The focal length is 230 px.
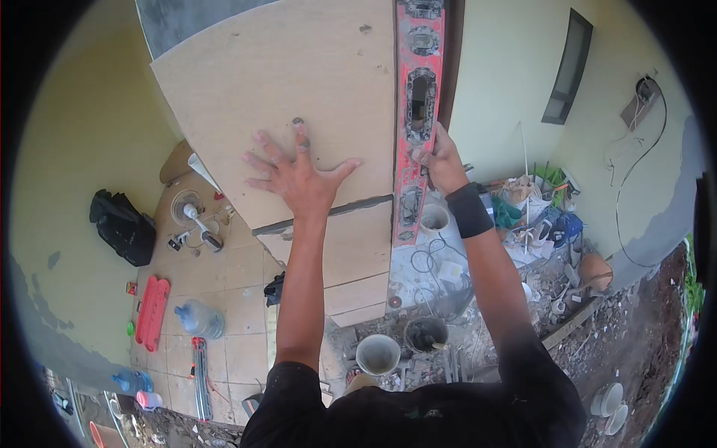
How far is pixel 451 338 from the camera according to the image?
4.730 feet

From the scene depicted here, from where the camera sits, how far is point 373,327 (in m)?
1.507

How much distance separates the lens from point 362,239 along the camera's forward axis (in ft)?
2.022

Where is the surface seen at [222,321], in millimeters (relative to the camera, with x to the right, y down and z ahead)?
(-1092, 720, 1456)

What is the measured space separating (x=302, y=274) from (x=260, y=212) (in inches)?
6.65

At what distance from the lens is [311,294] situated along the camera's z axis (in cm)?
36.2

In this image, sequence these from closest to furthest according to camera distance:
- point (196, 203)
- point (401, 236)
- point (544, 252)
point (401, 236), point (544, 252), point (196, 203)

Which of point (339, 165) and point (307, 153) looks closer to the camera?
point (307, 153)

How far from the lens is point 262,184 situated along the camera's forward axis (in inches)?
14.03

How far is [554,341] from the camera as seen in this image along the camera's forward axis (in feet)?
3.753

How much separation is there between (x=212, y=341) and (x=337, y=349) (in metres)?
1.042

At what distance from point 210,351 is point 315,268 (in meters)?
1.775

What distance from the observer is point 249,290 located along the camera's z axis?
65.09 inches

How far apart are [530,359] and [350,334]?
1372mm

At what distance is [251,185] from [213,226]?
213.1 centimetres

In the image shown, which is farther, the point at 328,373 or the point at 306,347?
the point at 328,373

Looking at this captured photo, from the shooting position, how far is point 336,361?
1347 millimetres

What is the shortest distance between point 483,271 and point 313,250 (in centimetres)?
28.9

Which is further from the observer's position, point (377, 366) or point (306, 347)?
point (377, 366)

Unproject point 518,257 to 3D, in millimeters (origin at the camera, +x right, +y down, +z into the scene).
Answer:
(1345, 231, 1625)

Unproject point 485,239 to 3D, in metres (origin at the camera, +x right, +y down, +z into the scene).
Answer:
(0.210, 0.017, 0.351)

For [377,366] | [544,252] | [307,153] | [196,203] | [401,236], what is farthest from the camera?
[196,203]

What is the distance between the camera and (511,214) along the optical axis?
1590 mm
